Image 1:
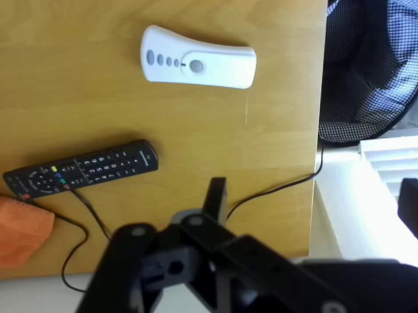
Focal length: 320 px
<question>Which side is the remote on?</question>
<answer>Left</answer>
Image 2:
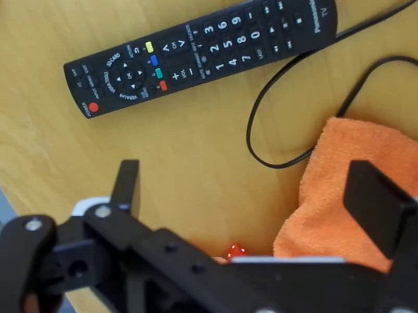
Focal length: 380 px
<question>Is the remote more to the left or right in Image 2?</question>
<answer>Right</answer>
